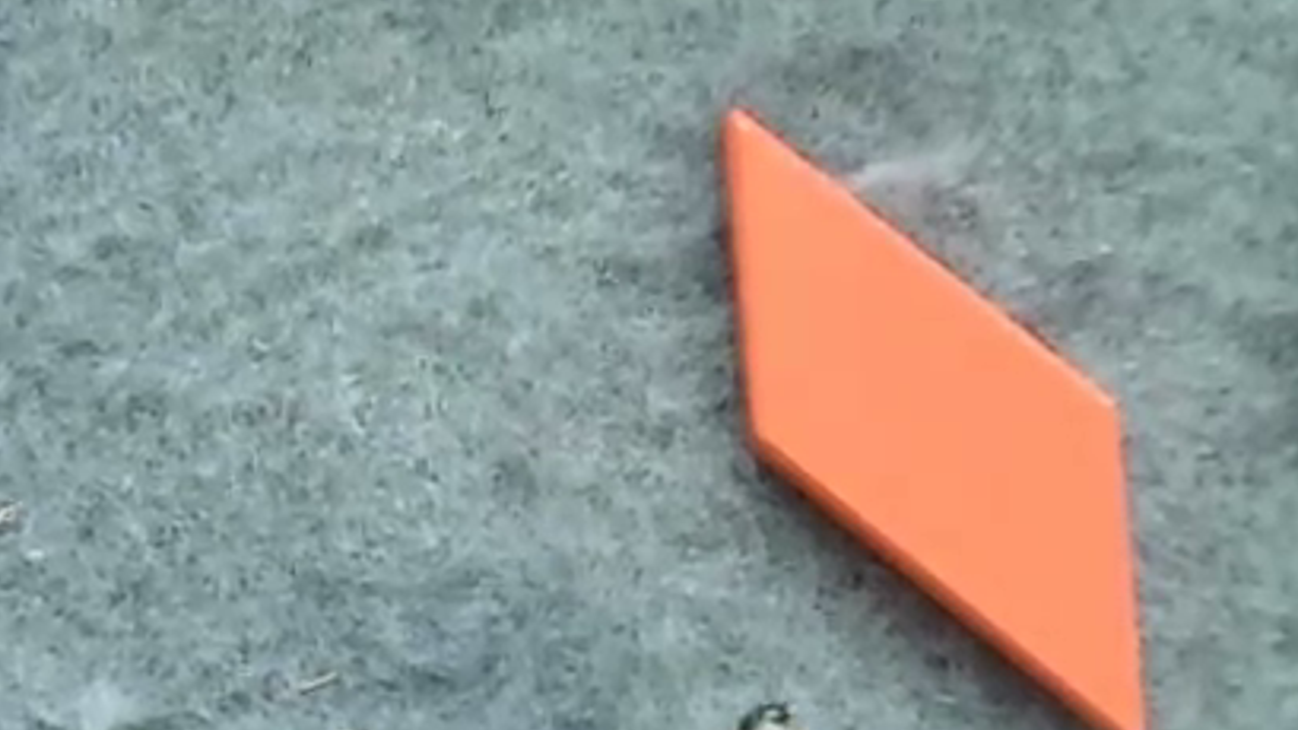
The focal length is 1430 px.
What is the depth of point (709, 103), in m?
0.156
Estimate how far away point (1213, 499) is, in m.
0.149
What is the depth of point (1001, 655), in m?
0.150
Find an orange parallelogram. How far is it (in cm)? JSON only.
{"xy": [934, 414], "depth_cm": 14.3}
